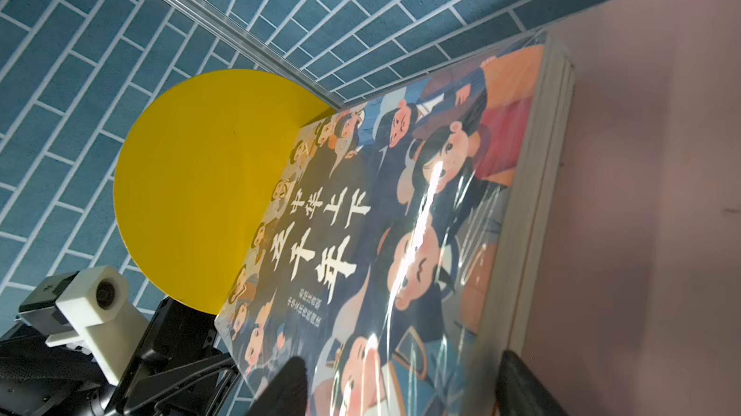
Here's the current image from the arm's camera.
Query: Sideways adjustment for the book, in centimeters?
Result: Compared with the fingertips, the book sits off to the side by 0.3 cm to the left.
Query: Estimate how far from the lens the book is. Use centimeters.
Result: Along the camera's viewing axis, the book is 12.7 cm out.
